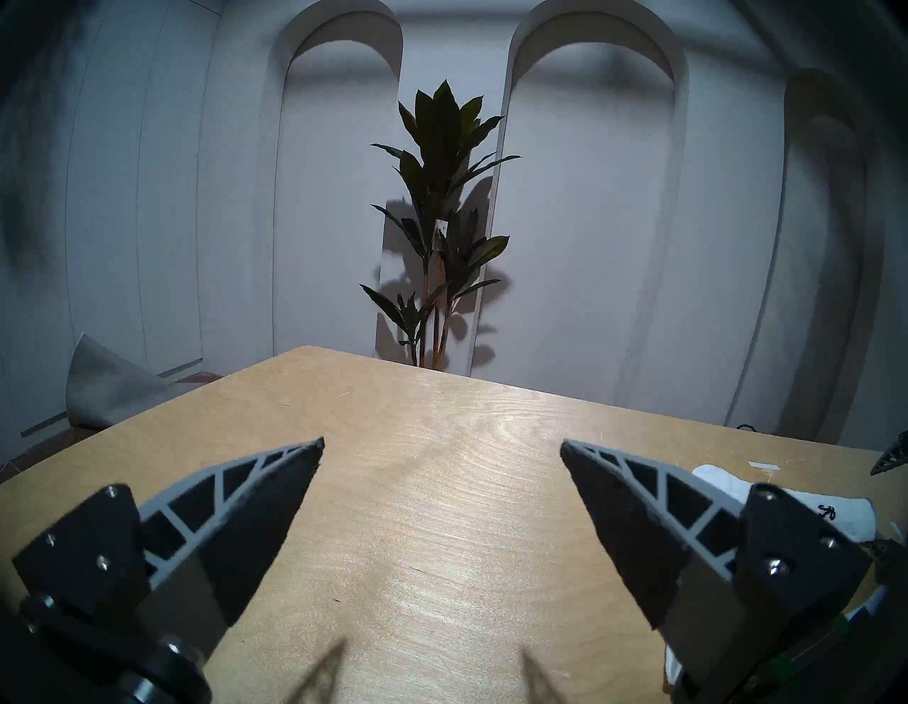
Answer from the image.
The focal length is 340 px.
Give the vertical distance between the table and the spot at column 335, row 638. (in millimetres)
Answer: Around 0 millimetres.
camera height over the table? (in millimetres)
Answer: Around 191 millimetres.
